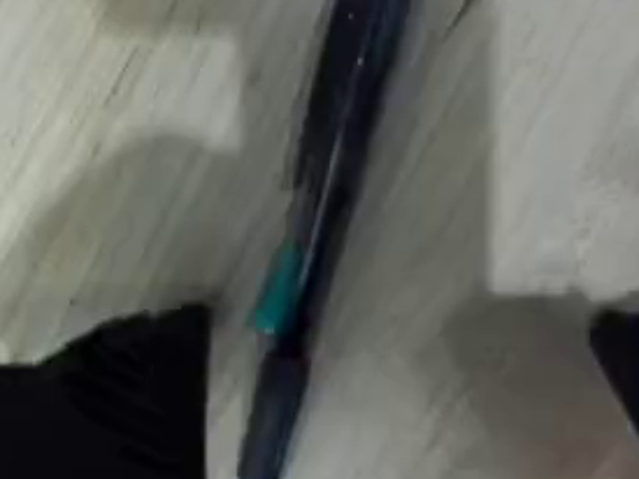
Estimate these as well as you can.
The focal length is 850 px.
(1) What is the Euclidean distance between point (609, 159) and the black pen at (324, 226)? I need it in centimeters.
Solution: 6.9 centimeters
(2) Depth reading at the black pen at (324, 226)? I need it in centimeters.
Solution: 19.4 centimeters
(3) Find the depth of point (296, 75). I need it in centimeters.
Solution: 19.2 centimeters
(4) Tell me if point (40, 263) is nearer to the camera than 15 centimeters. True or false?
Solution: false
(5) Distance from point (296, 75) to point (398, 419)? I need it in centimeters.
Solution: 8.8 centimeters
